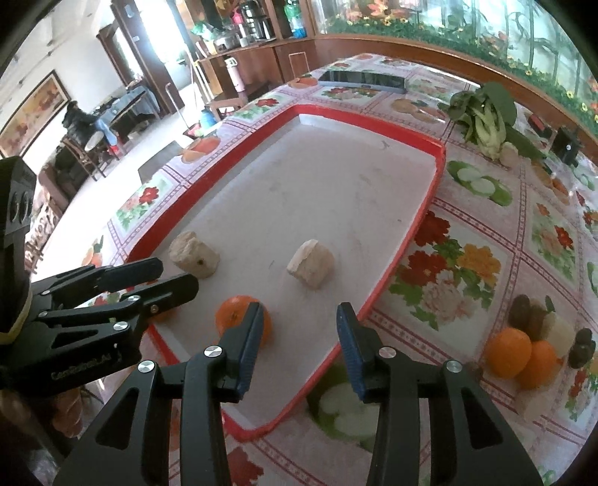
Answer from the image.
Query: Jaw opening for the beige chunk at (312,262)?
A) 0.026m
B) 0.059m
C) 0.039m
D) 0.088m
Result: A) 0.026m
Query: Range to the red-rimmed white tray at (350,181)?
A) 0.119m
B) 0.210m
C) 0.654m
D) 0.370m
Result: B) 0.210m
Query: From this vantage point, how far off is the beige chunk at (312,262)?
A) 0.151m
B) 0.321m
C) 0.034m
D) 0.071m
Result: A) 0.151m
Query: Estimate, in the real 3D scene, the distance from the beige chunk at (312,262) to the orange at (229,316).
A) 0.123m
B) 0.064m
Result: B) 0.064m
